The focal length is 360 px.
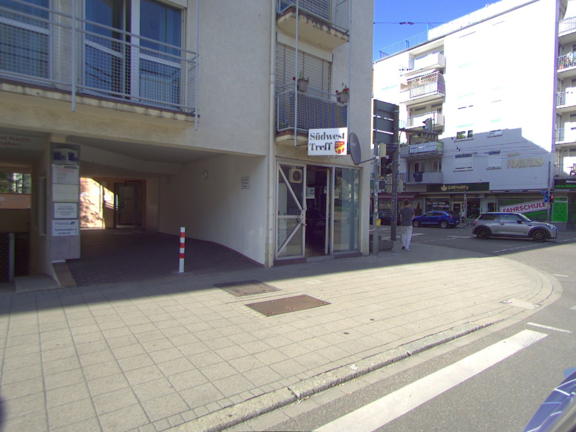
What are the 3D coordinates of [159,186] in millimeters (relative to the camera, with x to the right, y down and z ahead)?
(-5273, -1170, 14478)

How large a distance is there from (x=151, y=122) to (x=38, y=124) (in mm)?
1848

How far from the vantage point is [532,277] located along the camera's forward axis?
8452mm

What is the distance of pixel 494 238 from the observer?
61.7 feet

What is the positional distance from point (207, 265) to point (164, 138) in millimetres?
2903

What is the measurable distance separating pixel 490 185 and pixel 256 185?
2992cm

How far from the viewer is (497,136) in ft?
104

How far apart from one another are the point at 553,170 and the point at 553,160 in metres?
0.76

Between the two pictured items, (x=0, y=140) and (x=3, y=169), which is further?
(x=3, y=169)

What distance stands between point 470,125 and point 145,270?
112 ft

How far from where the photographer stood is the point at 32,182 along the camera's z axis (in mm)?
44438

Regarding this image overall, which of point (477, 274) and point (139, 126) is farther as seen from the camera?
point (477, 274)

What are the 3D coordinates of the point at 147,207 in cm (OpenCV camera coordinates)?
(-613, -34, 1544)

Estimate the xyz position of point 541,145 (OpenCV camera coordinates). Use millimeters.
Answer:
(20355, -5460, 29212)

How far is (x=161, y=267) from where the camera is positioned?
7.65m

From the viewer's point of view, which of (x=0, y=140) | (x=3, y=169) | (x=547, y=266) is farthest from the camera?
(x=3, y=169)

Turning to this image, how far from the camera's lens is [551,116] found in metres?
28.7

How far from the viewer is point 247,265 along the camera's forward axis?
28.0 ft

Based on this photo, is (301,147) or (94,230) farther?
(94,230)

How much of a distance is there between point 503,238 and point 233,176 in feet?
51.1

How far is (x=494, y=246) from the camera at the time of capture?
1546 cm

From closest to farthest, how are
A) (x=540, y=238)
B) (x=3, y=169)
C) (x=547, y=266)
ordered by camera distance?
(x=547, y=266) → (x=3, y=169) → (x=540, y=238)

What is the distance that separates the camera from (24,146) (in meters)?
7.94
